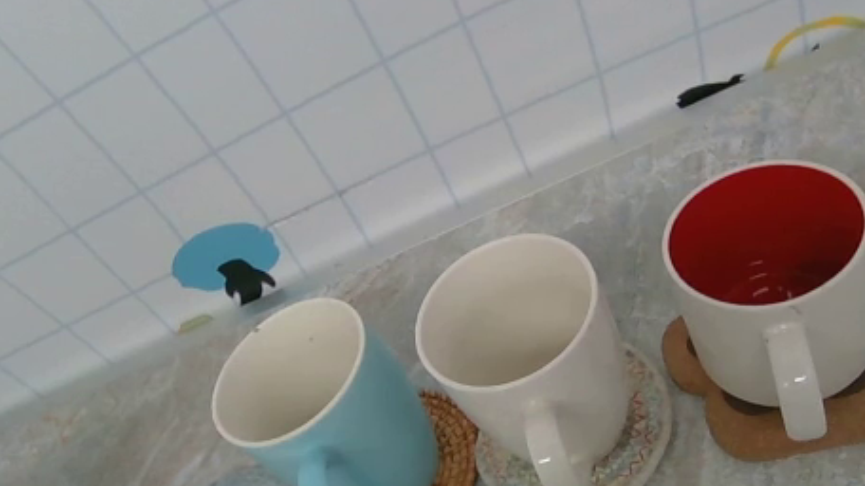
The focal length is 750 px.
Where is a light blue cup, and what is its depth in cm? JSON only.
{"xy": [312, 392], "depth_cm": 38.7}
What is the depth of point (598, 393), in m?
0.312
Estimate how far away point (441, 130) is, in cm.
54.3
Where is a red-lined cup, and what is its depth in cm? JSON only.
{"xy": [767, 249], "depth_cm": 36.2}
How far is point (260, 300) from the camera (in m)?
0.621
